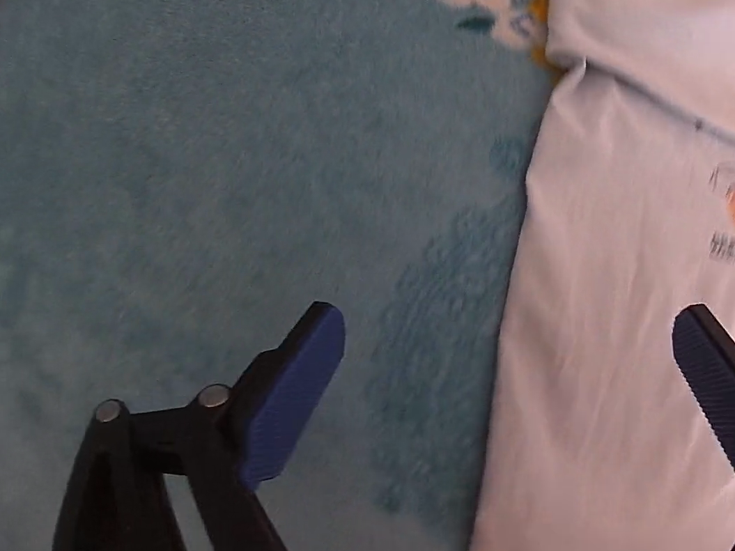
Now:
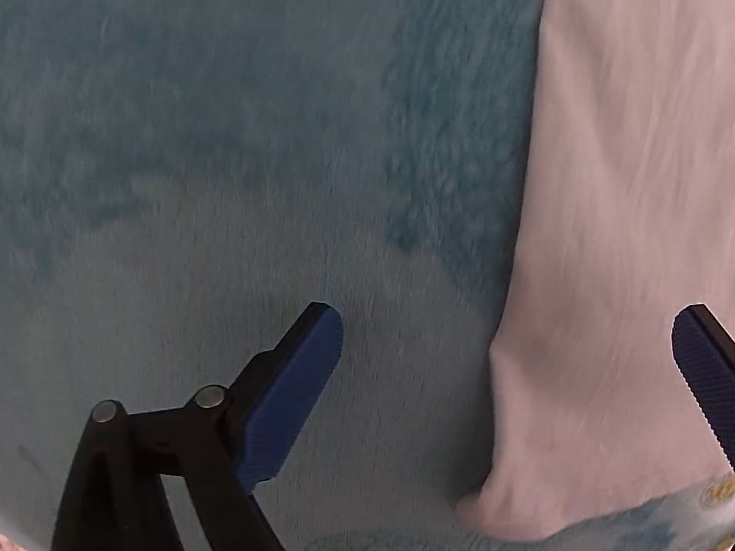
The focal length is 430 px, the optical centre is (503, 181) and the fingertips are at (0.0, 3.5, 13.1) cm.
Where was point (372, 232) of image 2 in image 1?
[363, 498]
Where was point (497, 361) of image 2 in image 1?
out of view
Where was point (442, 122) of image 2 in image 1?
[416, 424]
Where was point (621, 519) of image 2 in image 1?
out of view
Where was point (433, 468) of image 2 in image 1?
out of view
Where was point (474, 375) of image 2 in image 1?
out of view
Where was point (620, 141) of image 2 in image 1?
[569, 420]
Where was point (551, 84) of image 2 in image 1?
[507, 388]
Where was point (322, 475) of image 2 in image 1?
out of view
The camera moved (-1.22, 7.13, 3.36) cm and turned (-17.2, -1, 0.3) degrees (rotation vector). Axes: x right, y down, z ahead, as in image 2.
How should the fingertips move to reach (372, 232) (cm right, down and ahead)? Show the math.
Same point in image 1: (363, 498)
Lens distortion: too large to triangulate
Estimated depth ≈ 13.9 cm
Right of the camera ≈ -4.4 cm
Down from the camera ≈ 1.7 cm
From the fingertips = (right, down, depth) − fingertips = (-4.4, 1.7, 13.9) − (0.0, 3.5, 13.1) = (-4.4, -1.8, 0.8) cm
If I closed now, would that point be between the fingertips? maybe
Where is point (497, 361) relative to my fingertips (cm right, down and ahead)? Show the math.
Same point in image 1: out of view, so can't triangulate
Estimated depth ≈ 15.7 cm
Right of the camera ≈ -0.2 cm
Down from the camera ≈ 7.0 cm
From the fingertips = (right, down, depth) − fingertips = (-0.2, 7.0, 15.7) − (0.0, 3.5, 13.1) = (-0.2, 3.5, 2.6) cm
If I closed now, would that point be between the fingertips? no
